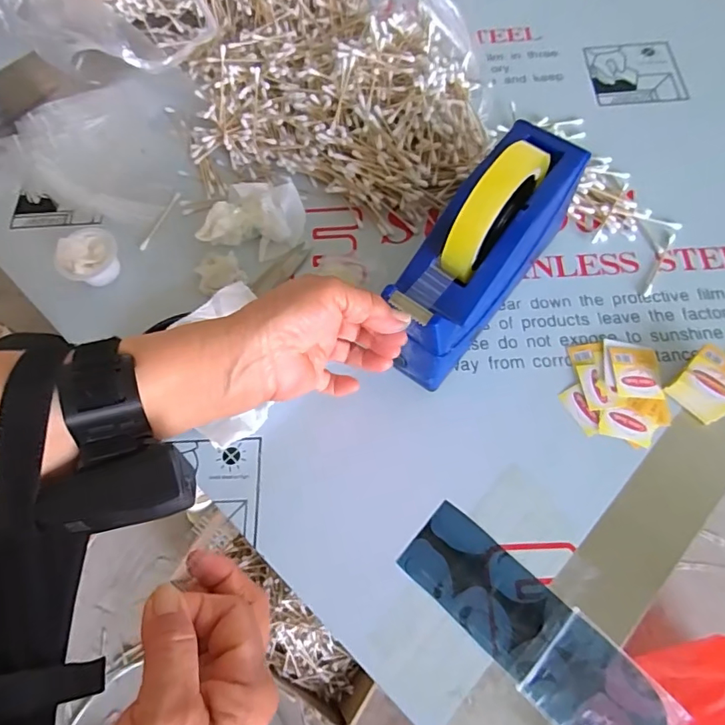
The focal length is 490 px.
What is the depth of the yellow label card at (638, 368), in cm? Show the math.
Opposite edges: (635, 346), (635, 398)
True span ≈ 4.3 cm
Apparent span = 398 - 346 = 52 px
Distance = focal length * true span / apparent span = 490 * 4.3 / 52 = 40.5 cm
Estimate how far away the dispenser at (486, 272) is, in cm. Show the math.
Opposite edges: (565, 139), (395, 367)
True span ≈ 21.4 cm
Apparent span = sqrt((565 - 395)^2 + (367 - 139)^2) = 284 px
Distance = focal length * true span / apparent span = 490 * 21.4 / 284 = 36.9 cm
